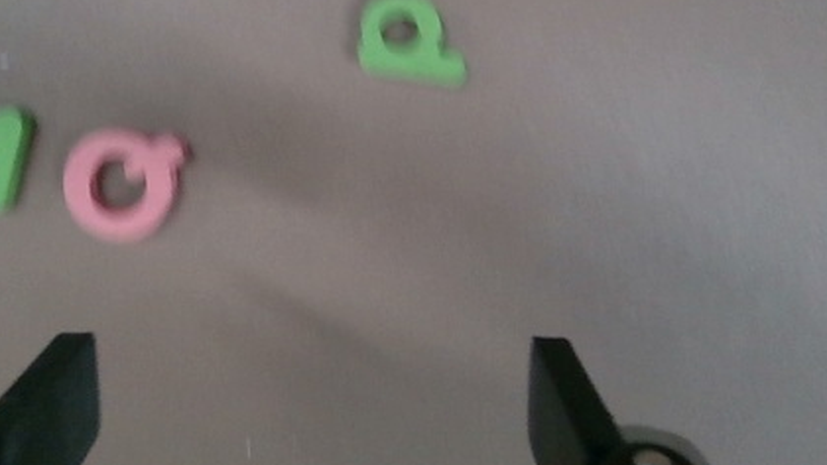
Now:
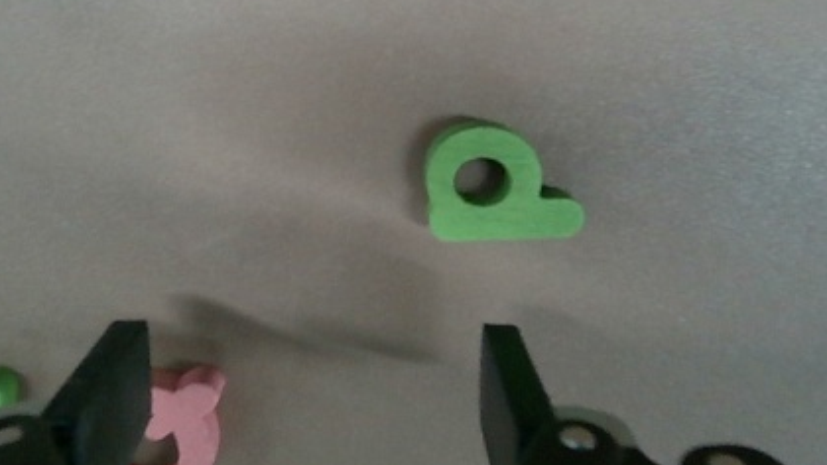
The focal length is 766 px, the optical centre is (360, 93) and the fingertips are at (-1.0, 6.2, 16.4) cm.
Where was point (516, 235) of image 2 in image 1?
[420, 80]
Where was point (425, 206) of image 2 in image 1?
[358, 45]
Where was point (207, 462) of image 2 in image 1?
[167, 205]
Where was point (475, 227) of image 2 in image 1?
[391, 69]
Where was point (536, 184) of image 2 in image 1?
[437, 41]
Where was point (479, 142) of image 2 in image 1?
[403, 2]
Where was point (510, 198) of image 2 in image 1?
[419, 52]
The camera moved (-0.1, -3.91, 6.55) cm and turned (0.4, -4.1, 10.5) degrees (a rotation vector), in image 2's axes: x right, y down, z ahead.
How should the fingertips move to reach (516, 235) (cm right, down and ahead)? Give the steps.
Match in image 1: (420, 80)
Lens distortion: small
With the camera's turn undone = (420, 80) rotated by (-0.4, 4.1, -10.5) degrees = (472, 69)
Shift in y = 69 - 235 = -166 px
Pixels from centre = 69 - 93 = -24 px
Depth = (focal length * move down - pixels from centre * move ahead) / shift = (766 * (-3.91) - (-24) * 6.55) / (-166) = (-2995.06 - (-157.2)) / (-166) = -2837.86 / (-166) = 17.1 cm
Right of the camera = (x - centre x) * depth / focal length = (516 - 360) * 17.1 / 766 = 3.5 cm
Down from the camera = (y - centre y) * depth / focal length = (235 - 93) * 17.1 / 766 = 3.2 cm
From the fingertips = (right, down, depth) - fingertips = (3.5, 3.2, 17.1) - (-1.0, 6.2, 16.4) = (4.5, -3.0, 0.7) cm
Between the fingers? no
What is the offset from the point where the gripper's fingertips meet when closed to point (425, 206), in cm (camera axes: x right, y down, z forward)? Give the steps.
Match in image 1: (358, 45)
Lens distortion: small
With the camera's turn undone = (358, 45) rotated by (-0.4, 4.1, -10.5) degrees = (404, 46)
Shift in y = 46 - 206 = -160 px
Pixels from centre = 46 - 93 = -47 px
Depth = (focal length * move down - pixels from centre * move ahead) / shift = (766 * (-3.91) - (-47) * 6.55) / (-160) = (-2995.06 - (-307.85)) / (-160) = -2687.21 / (-160) = 16.8 cm
Right of the camera = (x - centre x) * depth / focal length = (425 - 360) * 16.8 / 766 = 1.4 cm
Down from the camera = (y - centre y) * depth / focal length = (206 - 93) * 16.8 / 766 = 2.5 cm
From the fingertips = (right, down, depth) - fingertips = (1.4, 2.5, 16.8) - (-1.0, 6.2, 16.4) = (2.4, -3.7, 0.4) cm
Between the fingers? no
